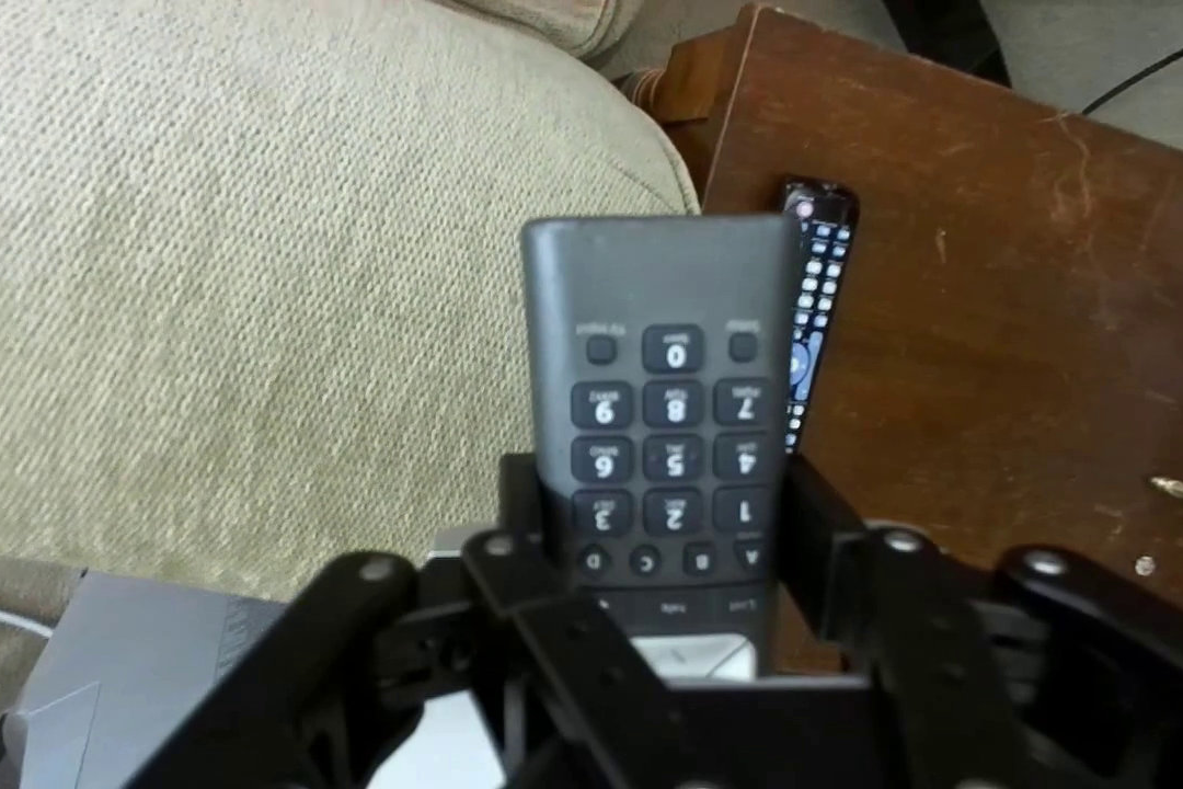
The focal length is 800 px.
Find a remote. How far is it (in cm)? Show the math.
Position in the image: (662, 292)
Opposite edges: (534, 451), (781, 445)
Span in pixels = √((781 - 534)² + (451 - 445)²) = 247 px
Physical span ≈ 4.6 cm
Distance from the camera = focal length × physical span / span in pixels = 800 × 4.6 / 247 = 14.9 cm
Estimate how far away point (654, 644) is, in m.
0.16
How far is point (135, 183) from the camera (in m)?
0.27
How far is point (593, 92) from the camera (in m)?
0.40
